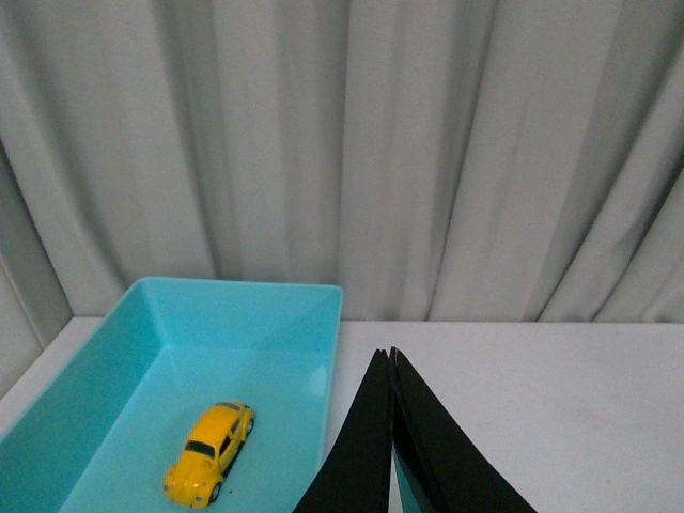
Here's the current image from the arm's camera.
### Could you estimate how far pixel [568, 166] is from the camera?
44.0cm

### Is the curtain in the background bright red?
No, the curtain is light grey.

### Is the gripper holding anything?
No, the gripper does not appear to be holding anything.

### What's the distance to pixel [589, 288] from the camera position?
54.8cm

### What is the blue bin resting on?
The blue bin is resting on a white surface.

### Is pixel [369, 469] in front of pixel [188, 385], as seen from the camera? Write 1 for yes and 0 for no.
1

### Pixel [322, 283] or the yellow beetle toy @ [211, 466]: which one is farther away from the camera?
pixel [322, 283]

